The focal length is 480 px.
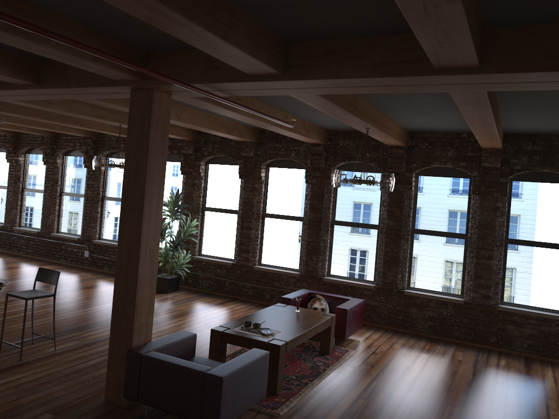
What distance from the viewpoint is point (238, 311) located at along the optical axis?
28.4ft

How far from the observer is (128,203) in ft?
15.5

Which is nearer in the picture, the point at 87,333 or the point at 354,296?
the point at 87,333

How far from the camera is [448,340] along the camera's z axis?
7842 mm

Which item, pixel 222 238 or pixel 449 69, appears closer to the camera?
pixel 449 69

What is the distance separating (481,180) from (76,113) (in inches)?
253

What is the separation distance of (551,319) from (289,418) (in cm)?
473

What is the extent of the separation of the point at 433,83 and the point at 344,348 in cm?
457

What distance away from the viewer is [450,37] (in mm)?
2714

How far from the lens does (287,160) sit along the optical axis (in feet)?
31.1

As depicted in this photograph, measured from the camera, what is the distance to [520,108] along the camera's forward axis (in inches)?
224

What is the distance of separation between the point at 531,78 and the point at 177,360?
3.65 meters

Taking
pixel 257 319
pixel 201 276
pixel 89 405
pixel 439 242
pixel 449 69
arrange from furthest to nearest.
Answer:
1. pixel 201 276
2. pixel 439 242
3. pixel 257 319
4. pixel 89 405
5. pixel 449 69

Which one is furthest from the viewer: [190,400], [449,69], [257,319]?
[257,319]

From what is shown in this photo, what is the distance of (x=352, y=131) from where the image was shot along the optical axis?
28.6 ft

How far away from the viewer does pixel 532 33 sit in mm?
3115

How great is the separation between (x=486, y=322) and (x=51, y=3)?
7302 millimetres

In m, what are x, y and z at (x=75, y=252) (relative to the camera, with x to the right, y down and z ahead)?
(-4.96, 1.60, 11.74)

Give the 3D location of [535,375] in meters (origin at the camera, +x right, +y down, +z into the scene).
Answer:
(3.46, 2.54, 6.53)

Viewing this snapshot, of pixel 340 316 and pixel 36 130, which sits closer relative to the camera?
pixel 340 316

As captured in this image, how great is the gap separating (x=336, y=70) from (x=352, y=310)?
4418 millimetres

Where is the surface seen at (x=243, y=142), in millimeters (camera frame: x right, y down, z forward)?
(-715, -887, 9518)

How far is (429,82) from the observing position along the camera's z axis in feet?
11.8
